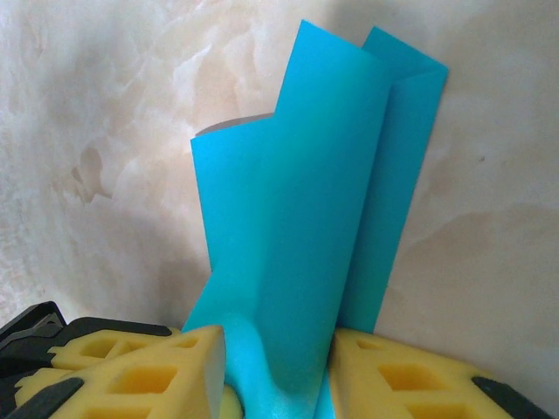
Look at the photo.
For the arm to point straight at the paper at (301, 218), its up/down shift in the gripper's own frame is 1.6 in up.
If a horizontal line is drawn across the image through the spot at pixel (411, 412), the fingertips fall above it.
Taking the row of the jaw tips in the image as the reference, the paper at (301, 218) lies above it.
